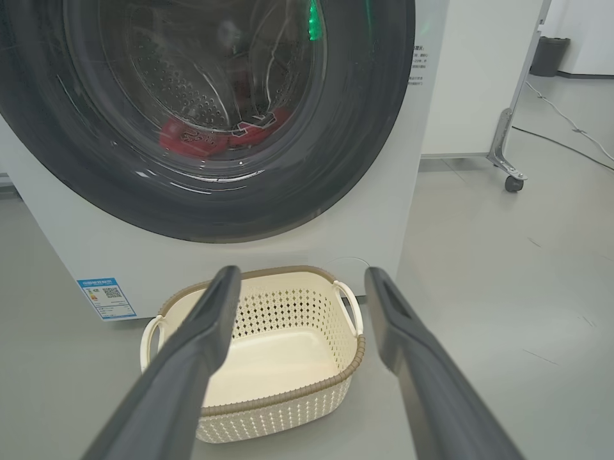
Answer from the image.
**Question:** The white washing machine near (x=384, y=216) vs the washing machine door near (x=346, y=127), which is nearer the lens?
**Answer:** the washing machine door

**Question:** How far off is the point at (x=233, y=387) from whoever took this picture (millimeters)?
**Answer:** 507 millimeters

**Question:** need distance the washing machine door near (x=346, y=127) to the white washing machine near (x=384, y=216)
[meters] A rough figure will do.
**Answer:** 0.18 meters

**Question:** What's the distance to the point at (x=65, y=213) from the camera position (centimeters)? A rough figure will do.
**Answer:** 46 centimeters

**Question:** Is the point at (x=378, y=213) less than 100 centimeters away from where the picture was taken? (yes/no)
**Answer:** yes

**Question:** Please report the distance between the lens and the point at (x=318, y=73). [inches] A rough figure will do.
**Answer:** 16 inches

